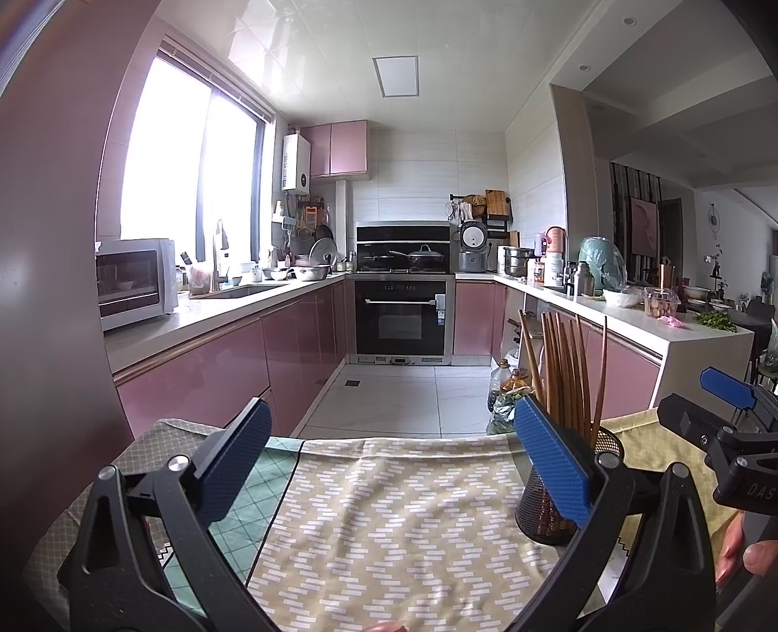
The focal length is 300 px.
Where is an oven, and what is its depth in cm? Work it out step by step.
Pixel: (403, 312)
Endpoints: (356, 317), (452, 320)
Size in the image = √((452 - 356)² + (320 - 317)²) = 96 px
Physical size ≈ 80.5 cm
Depth = focal length × physical size / size in the image = 300 × 80.5 / 96 = 251.6 cm
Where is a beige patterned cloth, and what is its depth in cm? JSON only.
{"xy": [403, 530], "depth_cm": 23.2}
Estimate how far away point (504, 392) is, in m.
1.56
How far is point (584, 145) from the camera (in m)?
1.45
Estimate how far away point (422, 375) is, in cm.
234.8
